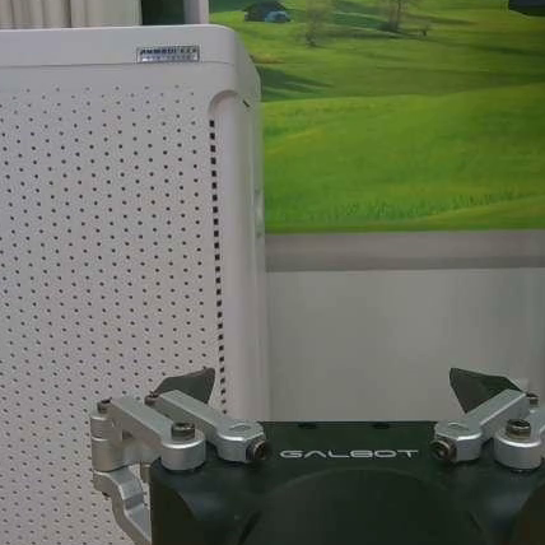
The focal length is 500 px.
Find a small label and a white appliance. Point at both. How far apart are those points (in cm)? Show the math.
Small label: at (157, 52), depth: about 54.9 cm
White appliance: at (80, 198), depth: about 57.6 cm
Difference in the image plane: about 18.3 cm
Depth difference = 57.6 - 54.9 = 2.7 cm
Distance = sqrt(difference in the image plane^2 + depth difference^2) = sqrt(18.3^2 + 2.7^2) = 18.5 cm
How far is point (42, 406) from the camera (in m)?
0.617
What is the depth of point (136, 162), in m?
0.568
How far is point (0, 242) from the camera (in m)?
0.586
